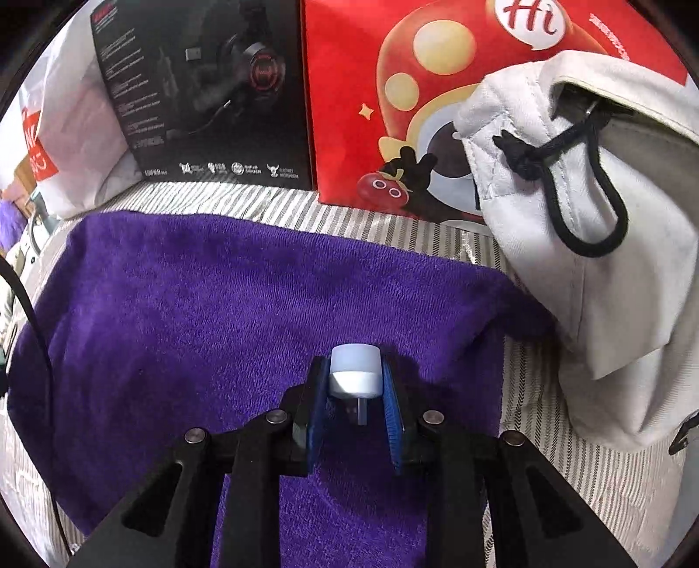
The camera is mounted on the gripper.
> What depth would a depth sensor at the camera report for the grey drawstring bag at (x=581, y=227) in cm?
It's about 5 centimeters away.
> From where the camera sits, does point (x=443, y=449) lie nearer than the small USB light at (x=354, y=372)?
Yep.
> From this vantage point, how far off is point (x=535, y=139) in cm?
Estimated at 6 centimeters.
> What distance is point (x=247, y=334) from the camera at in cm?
I'd say 13 centimeters.
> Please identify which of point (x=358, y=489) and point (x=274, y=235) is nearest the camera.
Point (x=358, y=489) is in front.
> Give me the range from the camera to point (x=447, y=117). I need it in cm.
The camera is 10 centimeters from point (x=447, y=117).
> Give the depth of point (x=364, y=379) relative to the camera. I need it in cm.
That's 10 centimeters.
